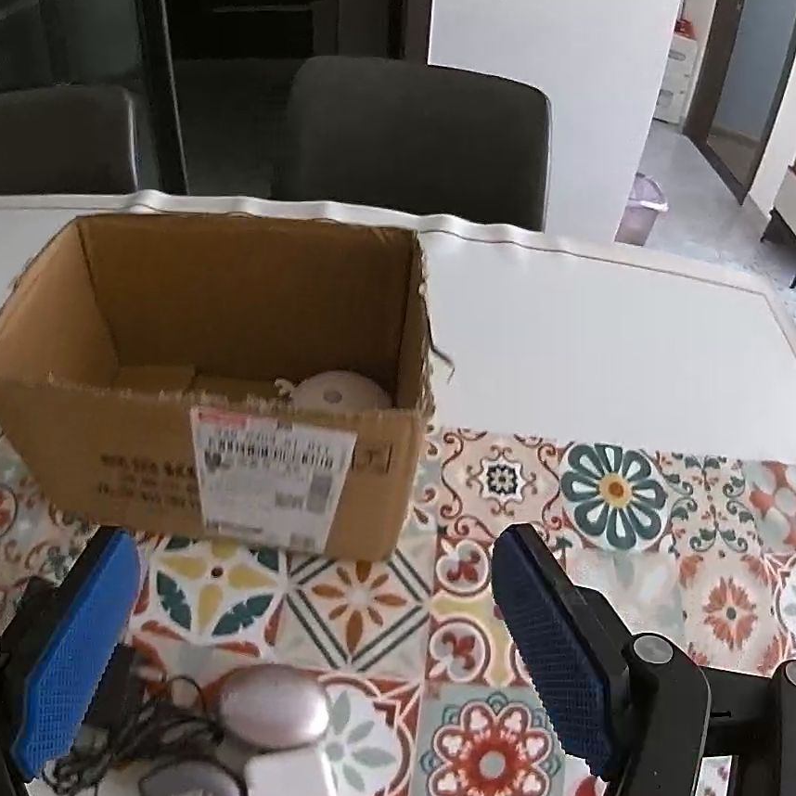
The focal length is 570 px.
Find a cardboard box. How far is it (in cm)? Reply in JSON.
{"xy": [133, 361], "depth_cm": 45.0}
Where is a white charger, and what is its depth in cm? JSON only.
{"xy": [293, 792], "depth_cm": 23.7}
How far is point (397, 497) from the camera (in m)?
0.283
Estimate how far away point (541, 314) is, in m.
0.512
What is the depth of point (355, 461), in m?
0.260
